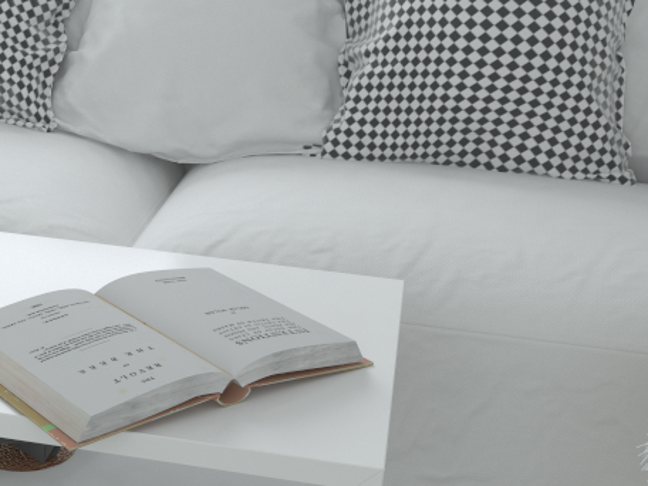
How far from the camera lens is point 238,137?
7.02 feet

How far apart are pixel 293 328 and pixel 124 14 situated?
1.13 m

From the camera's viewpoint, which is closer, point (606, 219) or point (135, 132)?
point (606, 219)

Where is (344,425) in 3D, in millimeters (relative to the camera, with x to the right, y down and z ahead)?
(18, 157, 1090)

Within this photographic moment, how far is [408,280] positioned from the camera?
1758mm

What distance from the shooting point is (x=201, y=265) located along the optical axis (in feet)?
4.70

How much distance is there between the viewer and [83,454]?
127 centimetres

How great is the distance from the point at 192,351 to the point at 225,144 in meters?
1.05

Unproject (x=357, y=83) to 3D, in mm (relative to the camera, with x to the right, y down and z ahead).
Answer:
(53, -263, 2118)

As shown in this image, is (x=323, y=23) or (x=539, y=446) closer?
(x=539, y=446)

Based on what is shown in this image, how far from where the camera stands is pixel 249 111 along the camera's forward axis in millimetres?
2133

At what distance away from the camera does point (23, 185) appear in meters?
1.89

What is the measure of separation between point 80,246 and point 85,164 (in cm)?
63

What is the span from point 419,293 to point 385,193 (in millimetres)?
247

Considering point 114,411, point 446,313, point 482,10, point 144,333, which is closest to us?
point 114,411

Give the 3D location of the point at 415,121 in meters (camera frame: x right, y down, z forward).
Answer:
(0.15, -0.20, 2.10)

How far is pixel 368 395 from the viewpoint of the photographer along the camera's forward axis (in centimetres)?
115

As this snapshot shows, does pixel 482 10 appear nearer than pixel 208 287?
No

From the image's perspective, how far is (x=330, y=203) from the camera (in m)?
1.89

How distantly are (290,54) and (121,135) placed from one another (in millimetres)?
317

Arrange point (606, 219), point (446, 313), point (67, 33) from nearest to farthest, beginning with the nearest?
1. point (446, 313)
2. point (606, 219)
3. point (67, 33)

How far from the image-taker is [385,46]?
6.92 ft

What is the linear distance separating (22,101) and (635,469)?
116 centimetres
